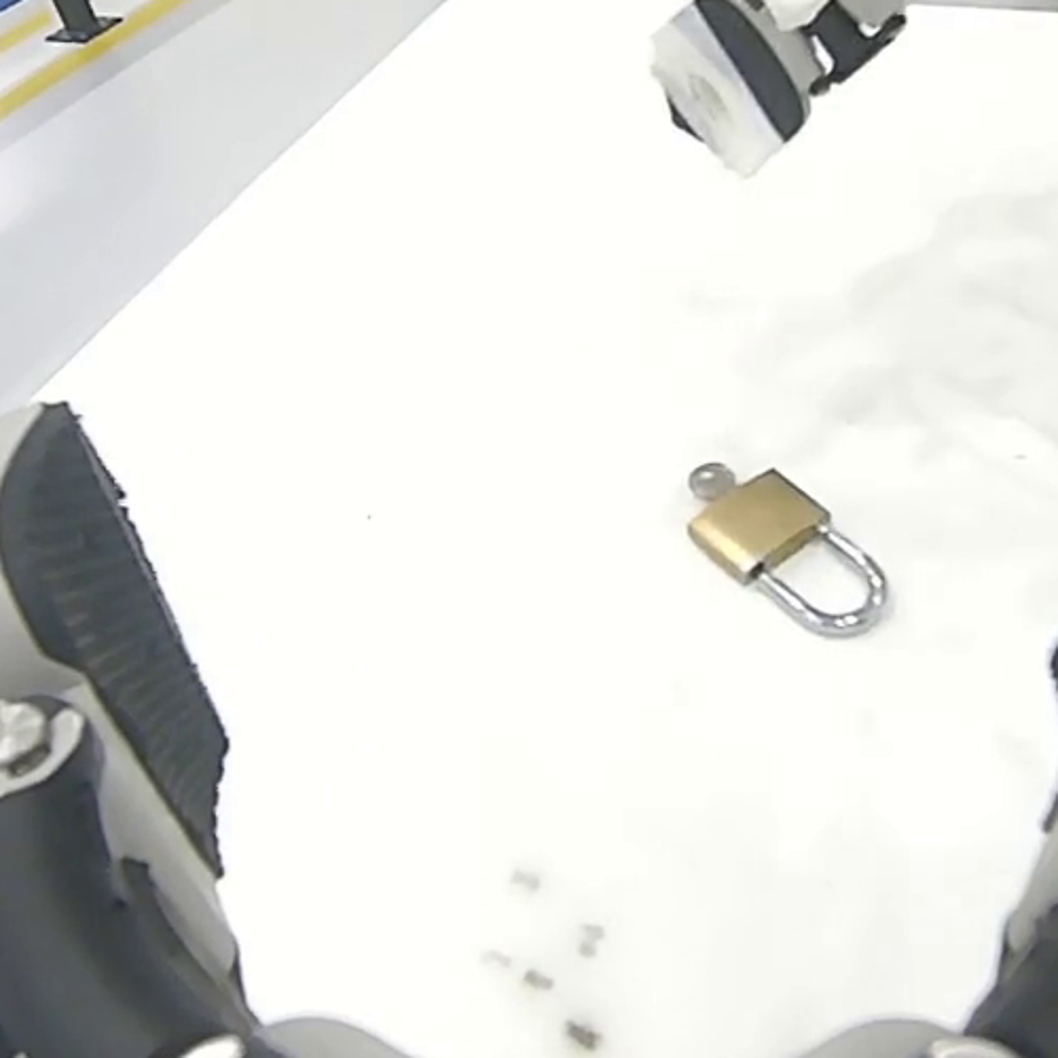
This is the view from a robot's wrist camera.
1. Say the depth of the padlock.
380 millimeters
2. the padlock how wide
40 millimeters
